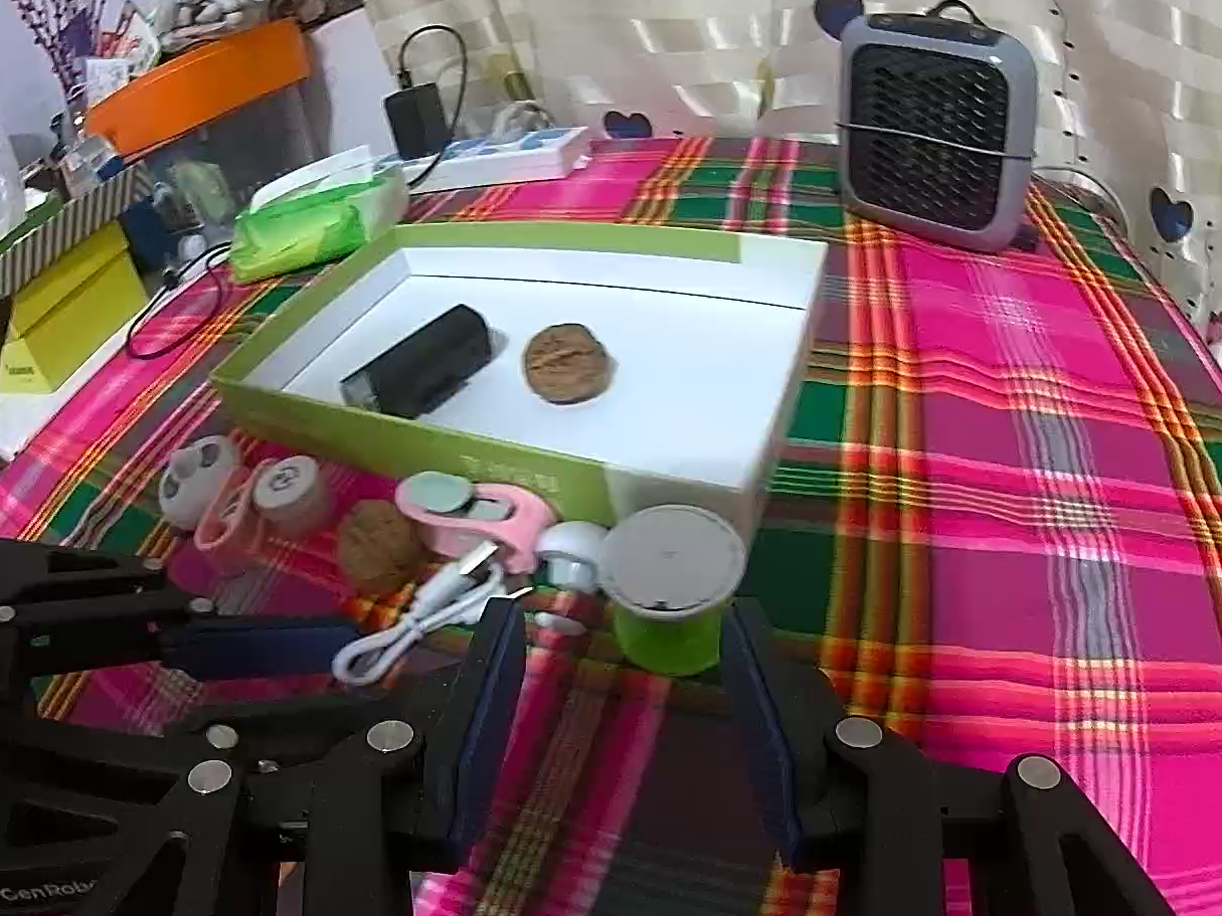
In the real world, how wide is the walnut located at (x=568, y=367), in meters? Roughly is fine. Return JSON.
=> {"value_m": 0.03}
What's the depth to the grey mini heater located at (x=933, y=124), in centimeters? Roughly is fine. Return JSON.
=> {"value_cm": 27}
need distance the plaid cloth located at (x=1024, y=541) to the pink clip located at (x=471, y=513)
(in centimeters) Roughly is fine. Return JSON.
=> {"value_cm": 17}
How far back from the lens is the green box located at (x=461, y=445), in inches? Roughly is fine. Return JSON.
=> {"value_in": 7}
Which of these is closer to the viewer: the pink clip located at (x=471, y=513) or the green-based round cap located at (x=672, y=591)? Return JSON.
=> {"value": "green-based round cap"}
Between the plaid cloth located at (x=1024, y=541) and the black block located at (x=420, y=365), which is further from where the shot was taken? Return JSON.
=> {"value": "black block"}
